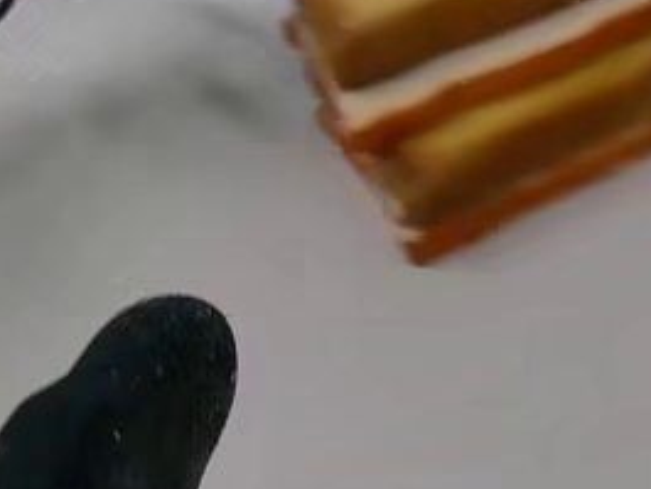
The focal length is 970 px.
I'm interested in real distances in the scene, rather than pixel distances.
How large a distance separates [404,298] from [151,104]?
19.5 centimetres

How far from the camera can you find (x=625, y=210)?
31.1 centimetres

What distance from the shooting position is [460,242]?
1.043 ft

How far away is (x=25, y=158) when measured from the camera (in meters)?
0.45

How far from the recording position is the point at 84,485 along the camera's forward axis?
70 millimetres

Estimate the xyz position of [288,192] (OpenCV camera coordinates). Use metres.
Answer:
(-0.013, -0.019, 0.372)

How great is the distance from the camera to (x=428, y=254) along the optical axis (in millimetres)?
317

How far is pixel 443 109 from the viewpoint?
318 millimetres

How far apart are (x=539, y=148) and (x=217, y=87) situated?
182mm

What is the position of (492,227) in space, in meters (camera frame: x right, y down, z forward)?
(0.056, -0.005, 0.320)

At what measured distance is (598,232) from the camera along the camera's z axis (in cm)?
30.6

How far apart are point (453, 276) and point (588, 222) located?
48mm

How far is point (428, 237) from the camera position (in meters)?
0.31

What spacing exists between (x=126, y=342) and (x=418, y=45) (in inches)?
10.10

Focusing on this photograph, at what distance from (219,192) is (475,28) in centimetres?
11.8

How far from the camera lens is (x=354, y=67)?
1.079 feet

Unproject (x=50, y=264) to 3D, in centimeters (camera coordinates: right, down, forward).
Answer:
(-10.2, 0.8, 38.0)
